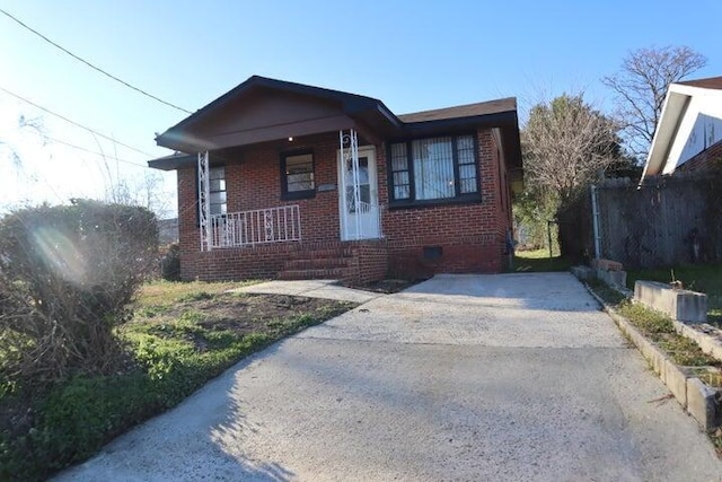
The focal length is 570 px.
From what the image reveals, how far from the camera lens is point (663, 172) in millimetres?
21188

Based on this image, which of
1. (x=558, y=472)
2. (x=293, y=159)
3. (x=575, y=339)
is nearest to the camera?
(x=558, y=472)

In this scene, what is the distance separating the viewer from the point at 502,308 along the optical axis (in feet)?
24.8

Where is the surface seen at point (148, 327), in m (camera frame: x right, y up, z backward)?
(-2.30, -0.94, -6.16)

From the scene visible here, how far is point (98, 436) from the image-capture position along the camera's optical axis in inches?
146

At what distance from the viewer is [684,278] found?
966cm

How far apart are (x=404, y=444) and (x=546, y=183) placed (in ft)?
82.1

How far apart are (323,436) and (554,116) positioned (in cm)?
2690

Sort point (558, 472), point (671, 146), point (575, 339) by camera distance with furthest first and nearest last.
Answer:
point (671, 146) > point (575, 339) > point (558, 472)

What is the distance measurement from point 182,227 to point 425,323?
33.3 feet

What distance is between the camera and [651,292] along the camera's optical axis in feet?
20.3

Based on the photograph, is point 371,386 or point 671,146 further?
point 671,146

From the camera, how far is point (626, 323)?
576 centimetres

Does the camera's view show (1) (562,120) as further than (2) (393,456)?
Yes

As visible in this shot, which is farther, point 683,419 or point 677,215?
point 677,215

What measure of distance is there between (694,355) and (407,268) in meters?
8.84

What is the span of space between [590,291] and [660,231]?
13.7 feet

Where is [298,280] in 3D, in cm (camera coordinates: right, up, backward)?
(-116, -73, -1053)

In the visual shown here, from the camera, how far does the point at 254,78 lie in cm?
1214

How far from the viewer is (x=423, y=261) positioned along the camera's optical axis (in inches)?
510

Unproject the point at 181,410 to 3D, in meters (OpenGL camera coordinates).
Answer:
(-1.34, -1.26, -4.23)

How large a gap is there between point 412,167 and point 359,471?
34.3 feet

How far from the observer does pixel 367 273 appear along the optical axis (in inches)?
444
